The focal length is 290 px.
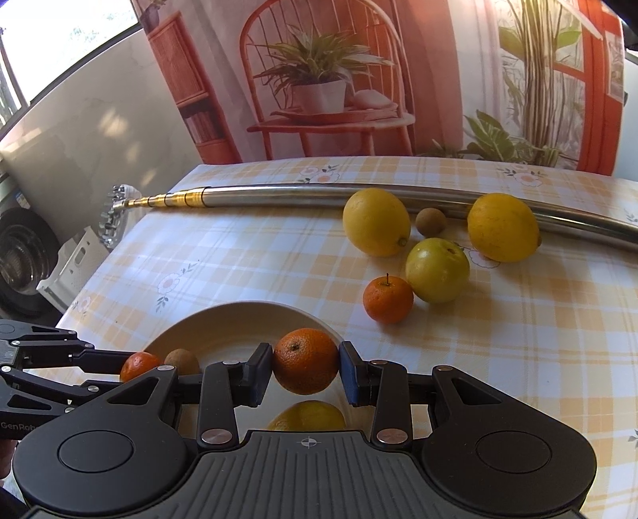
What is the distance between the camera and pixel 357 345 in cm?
20.8

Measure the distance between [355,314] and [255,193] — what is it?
21.0 centimetres

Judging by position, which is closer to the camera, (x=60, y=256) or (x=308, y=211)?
(x=308, y=211)

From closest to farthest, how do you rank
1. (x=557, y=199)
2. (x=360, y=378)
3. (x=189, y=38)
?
(x=360, y=378) → (x=557, y=199) → (x=189, y=38)

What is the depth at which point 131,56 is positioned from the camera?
0.784 meters

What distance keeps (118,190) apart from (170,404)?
679 millimetres

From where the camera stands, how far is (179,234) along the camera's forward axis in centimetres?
38.7

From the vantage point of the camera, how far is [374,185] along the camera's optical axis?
0.284 m

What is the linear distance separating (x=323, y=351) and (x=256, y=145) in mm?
844

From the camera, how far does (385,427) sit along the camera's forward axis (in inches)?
2.39

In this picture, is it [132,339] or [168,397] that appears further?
[132,339]

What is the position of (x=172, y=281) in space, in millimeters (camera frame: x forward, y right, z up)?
(318, -150, -2)

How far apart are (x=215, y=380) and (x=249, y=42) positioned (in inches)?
31.30

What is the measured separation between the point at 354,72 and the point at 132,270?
594mm

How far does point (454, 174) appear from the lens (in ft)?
1.055

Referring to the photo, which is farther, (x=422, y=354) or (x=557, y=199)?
(x=557, y=199)

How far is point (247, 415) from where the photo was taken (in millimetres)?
184

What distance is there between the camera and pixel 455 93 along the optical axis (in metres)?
0.480

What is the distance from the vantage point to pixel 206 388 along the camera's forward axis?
0.262 ft

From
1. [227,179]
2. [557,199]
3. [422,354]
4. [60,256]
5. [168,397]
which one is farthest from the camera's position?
[60,256]

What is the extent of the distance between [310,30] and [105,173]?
107.2 cm

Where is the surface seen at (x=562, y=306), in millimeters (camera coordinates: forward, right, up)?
(169, 201, -21)

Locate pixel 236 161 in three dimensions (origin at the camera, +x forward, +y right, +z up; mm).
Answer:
(908, -224, 387)
